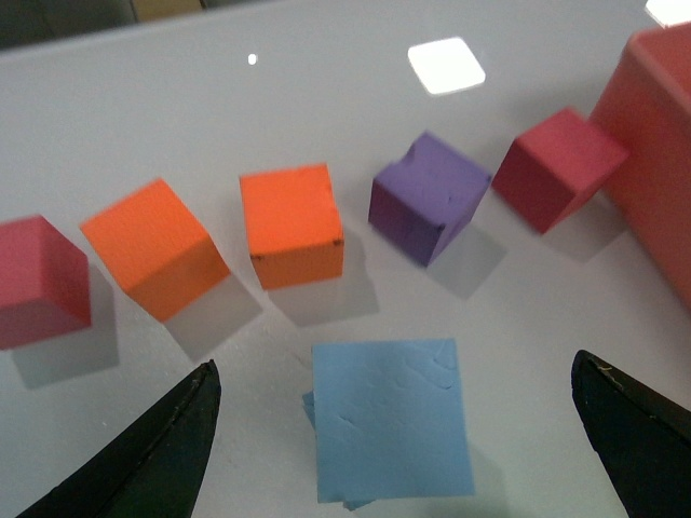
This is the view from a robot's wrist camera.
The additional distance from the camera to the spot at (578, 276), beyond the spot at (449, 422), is 15.9 cm.
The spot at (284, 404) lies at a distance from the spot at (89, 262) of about 18.1 cm.
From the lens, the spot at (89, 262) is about 31.9 cm away.
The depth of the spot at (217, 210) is 34.1 cm.
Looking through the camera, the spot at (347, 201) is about 34.8 cm away.
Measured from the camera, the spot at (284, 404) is 28.2 cm away.
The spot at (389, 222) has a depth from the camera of 31.1 cm.
